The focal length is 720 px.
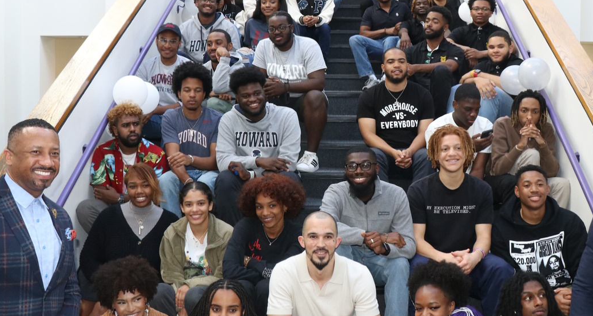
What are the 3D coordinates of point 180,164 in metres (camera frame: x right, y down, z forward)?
(-0.69, 0.04, 4.35)

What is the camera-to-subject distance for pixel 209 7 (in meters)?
5.86

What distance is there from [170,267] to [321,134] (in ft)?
5.05

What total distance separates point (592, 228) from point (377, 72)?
3.78m

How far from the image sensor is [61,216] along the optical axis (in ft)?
8.72

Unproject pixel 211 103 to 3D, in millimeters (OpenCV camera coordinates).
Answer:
(-594, -381, 5113)

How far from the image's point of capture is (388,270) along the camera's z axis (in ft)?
12.1

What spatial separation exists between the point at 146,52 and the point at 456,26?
296 centimetres

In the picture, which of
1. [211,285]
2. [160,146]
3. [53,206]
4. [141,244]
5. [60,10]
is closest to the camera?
[53,206]

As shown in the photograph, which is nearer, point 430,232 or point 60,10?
point 430,232

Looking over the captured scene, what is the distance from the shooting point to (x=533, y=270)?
12.0 ft

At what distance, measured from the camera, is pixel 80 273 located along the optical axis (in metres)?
3.88

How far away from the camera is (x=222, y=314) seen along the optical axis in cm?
316

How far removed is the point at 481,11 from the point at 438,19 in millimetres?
418

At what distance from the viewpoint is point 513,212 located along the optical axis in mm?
3826

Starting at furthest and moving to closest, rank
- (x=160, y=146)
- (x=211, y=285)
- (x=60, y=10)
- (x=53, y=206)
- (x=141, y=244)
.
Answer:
(x=60, y=10), (x=160, y=146), (x=141, y=244), (x=211, y=285), (x=53, y=206)

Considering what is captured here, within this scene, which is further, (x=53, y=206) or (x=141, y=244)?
(x=141, y=244)

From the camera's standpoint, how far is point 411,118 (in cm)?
478

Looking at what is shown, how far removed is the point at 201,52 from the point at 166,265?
250 cm

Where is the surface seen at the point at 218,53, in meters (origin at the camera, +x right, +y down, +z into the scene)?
(-0.58, -0.78, 5.42)

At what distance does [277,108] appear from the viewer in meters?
4.56

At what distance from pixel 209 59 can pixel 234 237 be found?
7.58 feet

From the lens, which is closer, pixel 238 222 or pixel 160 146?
pixel 238 222
